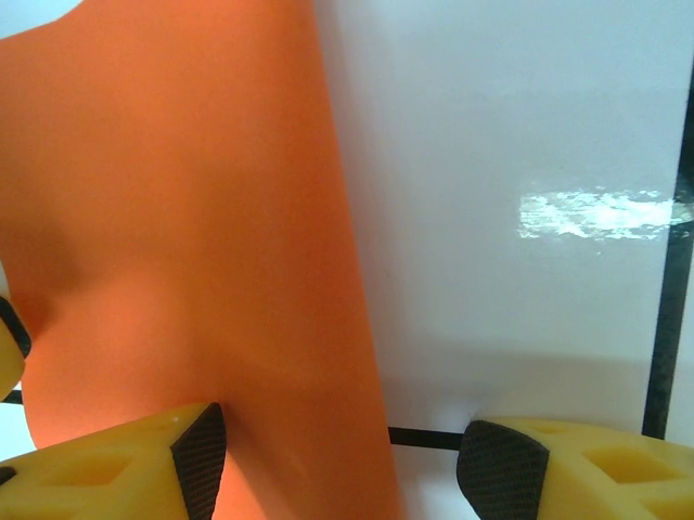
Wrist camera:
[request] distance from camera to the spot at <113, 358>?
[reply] 10.2 cm
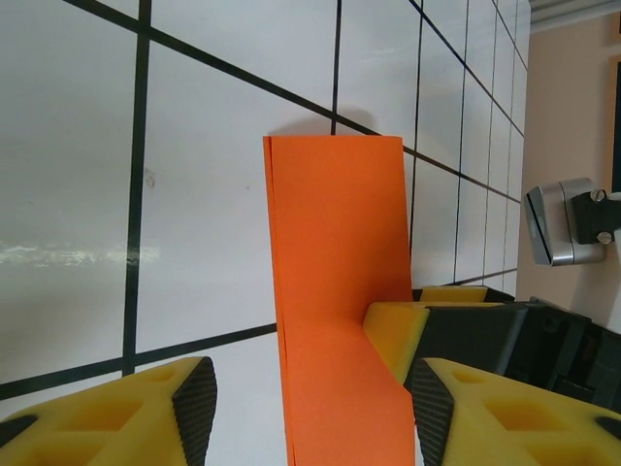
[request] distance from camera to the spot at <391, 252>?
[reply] 19.8 cm
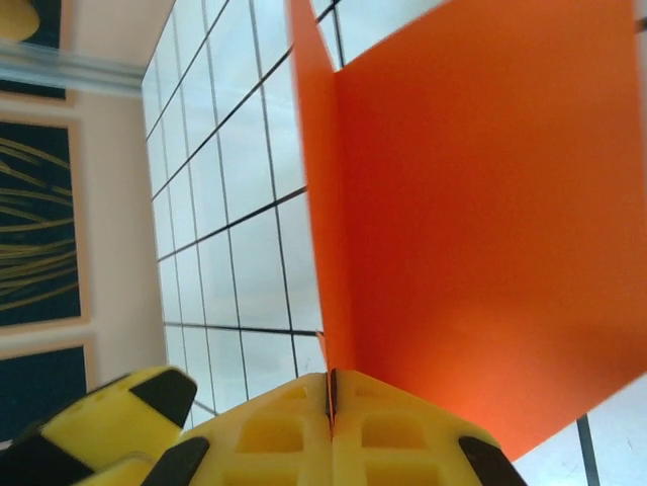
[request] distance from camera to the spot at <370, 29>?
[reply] 21.6 cm
